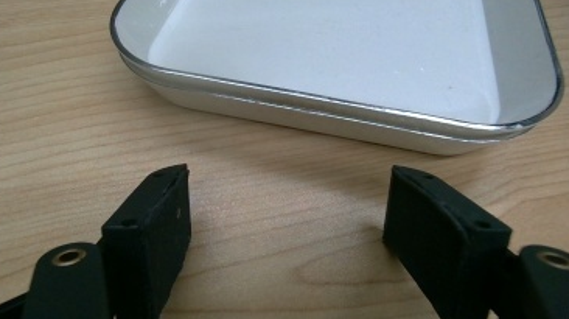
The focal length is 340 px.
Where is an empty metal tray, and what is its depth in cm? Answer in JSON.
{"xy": [330, 106], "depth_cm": 10.2}
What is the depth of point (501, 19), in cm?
14.0
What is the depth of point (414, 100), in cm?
13.0
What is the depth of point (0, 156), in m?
0.121
